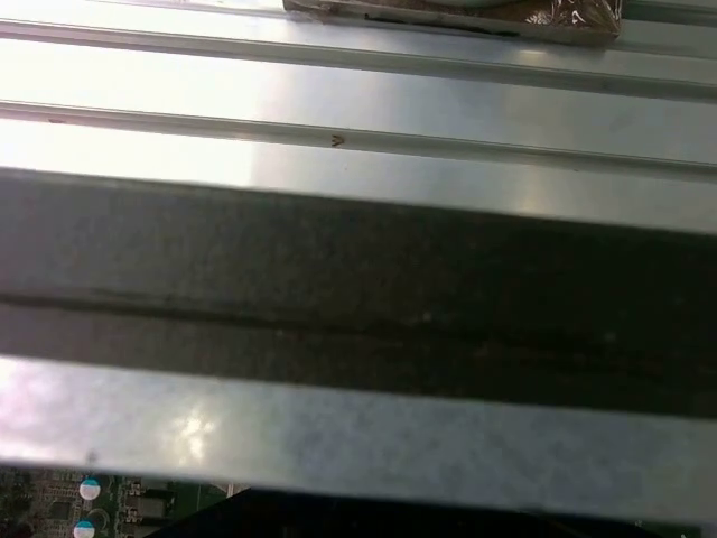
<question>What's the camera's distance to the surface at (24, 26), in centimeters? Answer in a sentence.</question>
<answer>Seen from the camera, the surface at (24, 26) lies at a depth of 21.0 centimeters.</answer>
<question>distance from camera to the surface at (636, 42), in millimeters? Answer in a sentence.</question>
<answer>Along the camera's viewing axis, the surface at (636, 42) is 217 millimeters out.</answer>
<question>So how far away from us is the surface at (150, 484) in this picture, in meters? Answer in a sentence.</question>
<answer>The surface at (150, 484) is at a depth of 0.165 meters.</answer>
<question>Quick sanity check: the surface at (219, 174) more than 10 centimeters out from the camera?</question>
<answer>Yes.</answer>
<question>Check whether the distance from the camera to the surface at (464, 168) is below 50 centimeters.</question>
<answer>Yes.</answer>
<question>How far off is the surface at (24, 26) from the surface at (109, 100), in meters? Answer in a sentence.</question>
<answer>distance from the surface at (109, 100) to the surface at (24, 26) is roughly 0.056 meters</answer>
